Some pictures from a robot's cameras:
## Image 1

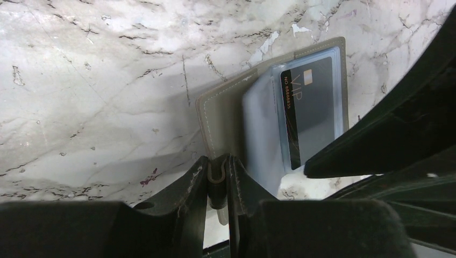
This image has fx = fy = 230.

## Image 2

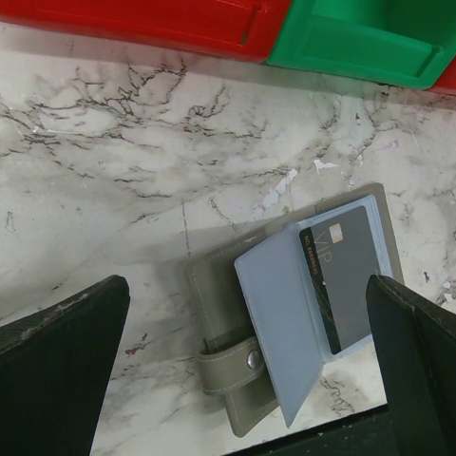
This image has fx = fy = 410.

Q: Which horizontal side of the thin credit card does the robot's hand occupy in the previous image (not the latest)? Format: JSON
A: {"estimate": "left"}
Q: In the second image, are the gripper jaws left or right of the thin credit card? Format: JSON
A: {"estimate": "left"}
